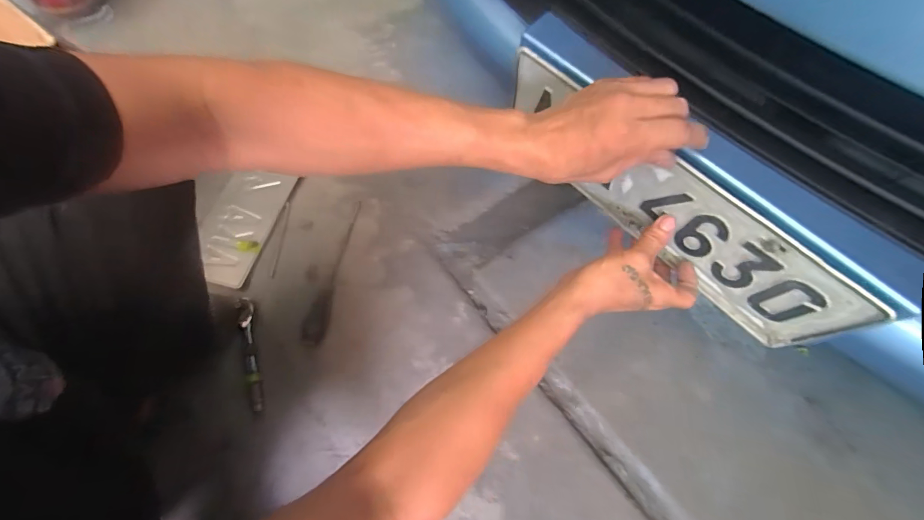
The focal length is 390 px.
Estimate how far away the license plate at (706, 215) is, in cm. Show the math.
Edges: (519, 52), (889, 321)
Physical size ≈ 46.5 cm
Size in pixels = √((889 − 519)² + (321 − 52)²) = 457 px
Distance = focal length × physical size ÷ size in pixels = 390 × 46.5 ÷ 457 = 39.7 cm
